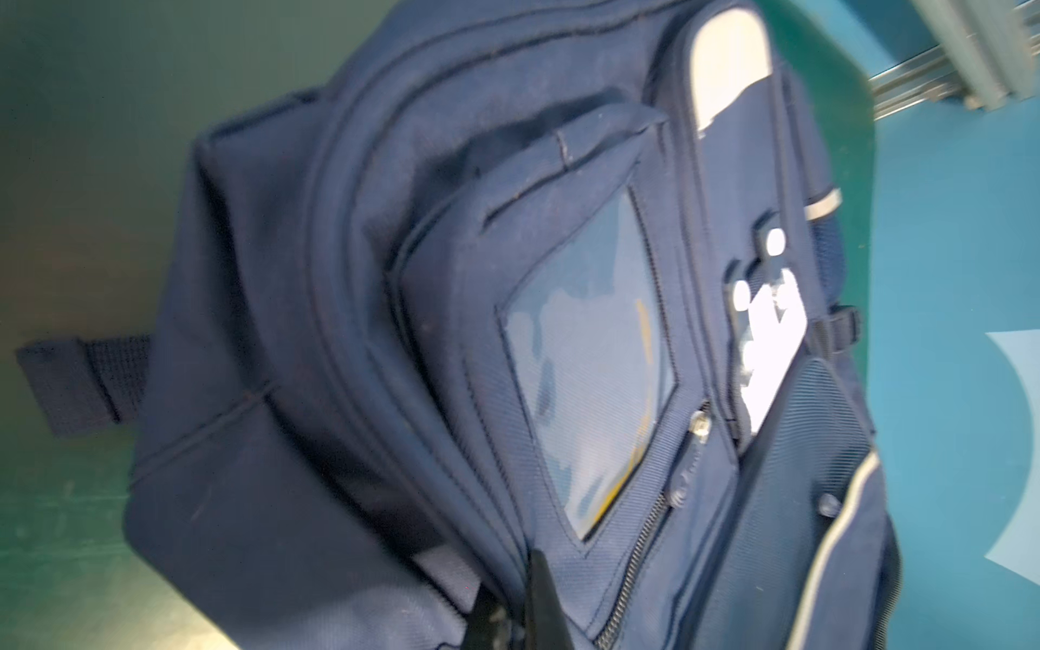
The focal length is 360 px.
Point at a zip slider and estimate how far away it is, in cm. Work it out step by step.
Location: (680, 481)
Endpoints: (672, 507), (707, 402)
Apparent size = √((707 - 672)² + (507 - 402)²) = 111 px
Actual size ≈ 4.6 cm
Distance from the camera = focal length × actual size / apparent size = 360 × 4.6 / 111 = 14.9 cm
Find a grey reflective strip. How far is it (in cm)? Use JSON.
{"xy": [829, 204], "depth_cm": 26.3}
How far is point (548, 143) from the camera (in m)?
0.095
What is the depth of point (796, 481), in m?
0.206
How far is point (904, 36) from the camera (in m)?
0.361
